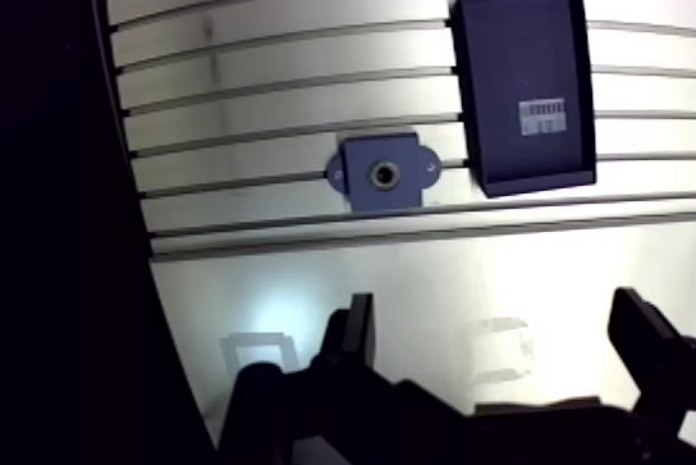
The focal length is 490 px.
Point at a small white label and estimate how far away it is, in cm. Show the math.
Position in the image: (543, 118)
Opposite edges: (540, 98), (544, 134)
Size in the image = √((544 - 540)² + (134 - 98)²) = 36 px
Real size ≈ 3.8 cm
Depth = focal length × real size / size in the image = 490 × 3.8 / 36 = 51.7 cm
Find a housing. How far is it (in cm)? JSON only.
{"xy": [380, 171], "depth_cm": 49.9}
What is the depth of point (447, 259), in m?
0.548
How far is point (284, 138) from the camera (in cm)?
49.8
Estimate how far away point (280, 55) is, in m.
0.465
